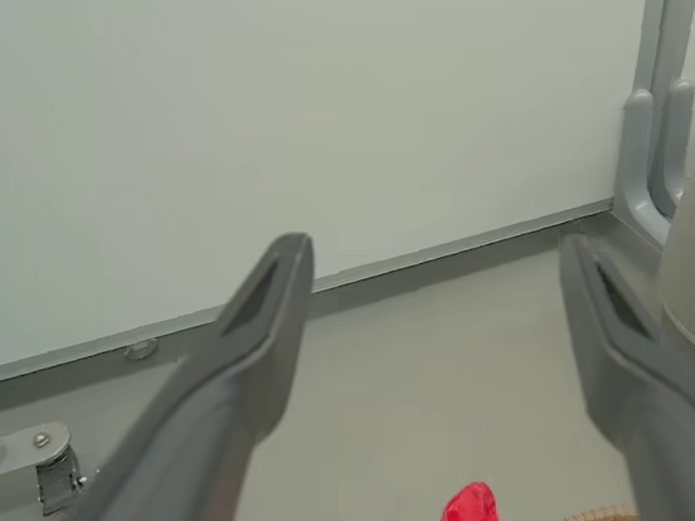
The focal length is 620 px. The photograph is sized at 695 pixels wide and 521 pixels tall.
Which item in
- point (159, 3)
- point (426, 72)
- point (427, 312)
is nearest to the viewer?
point (159, 3)

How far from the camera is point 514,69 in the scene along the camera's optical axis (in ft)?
2.273

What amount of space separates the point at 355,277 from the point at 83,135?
1.145 ft

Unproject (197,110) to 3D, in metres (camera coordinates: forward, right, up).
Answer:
(0.627, -0.147, 0.150)

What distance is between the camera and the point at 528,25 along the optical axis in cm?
66.8

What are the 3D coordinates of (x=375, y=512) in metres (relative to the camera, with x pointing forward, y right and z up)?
(0.600, 0.029, -0.250)

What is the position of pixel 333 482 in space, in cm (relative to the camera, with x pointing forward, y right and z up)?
(63.6, -1.3, -23.1)

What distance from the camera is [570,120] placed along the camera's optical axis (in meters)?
0.749

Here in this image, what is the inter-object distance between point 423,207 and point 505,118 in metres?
0.146

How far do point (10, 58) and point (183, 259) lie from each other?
257mm

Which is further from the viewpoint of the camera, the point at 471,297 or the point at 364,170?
the point at 471,297

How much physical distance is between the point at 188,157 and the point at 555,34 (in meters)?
0.433

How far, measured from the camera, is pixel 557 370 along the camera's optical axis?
71.3cm

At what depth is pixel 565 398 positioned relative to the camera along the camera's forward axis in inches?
26.63

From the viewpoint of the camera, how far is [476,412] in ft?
2.238

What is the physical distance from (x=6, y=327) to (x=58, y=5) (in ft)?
1.153

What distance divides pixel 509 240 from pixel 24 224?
2.121ft

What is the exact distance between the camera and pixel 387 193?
0.737 metres

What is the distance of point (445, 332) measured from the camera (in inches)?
31.29

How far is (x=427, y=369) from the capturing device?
0.744m

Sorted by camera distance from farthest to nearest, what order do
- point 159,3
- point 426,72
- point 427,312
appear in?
point 427,312 > point 426,72 > point 159,3

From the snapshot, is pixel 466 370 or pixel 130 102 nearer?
pixel 130 102

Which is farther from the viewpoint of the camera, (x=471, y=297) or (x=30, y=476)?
(x=471, y=297)
